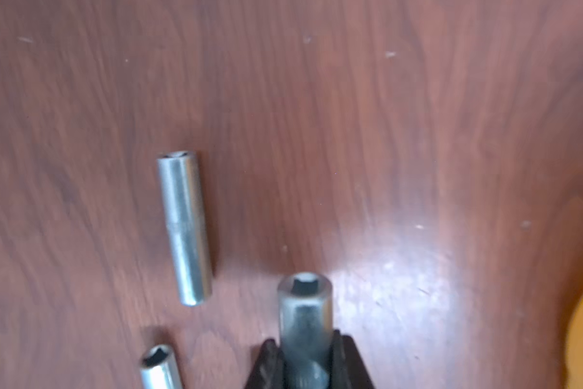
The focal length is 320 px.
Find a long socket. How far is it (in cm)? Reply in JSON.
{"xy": [179, 177], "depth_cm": 10.3}
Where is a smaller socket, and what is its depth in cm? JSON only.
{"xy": [160, 378], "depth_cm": 11.9}
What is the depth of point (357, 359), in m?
0.079
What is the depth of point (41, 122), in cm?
10.8
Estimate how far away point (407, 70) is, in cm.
10.5
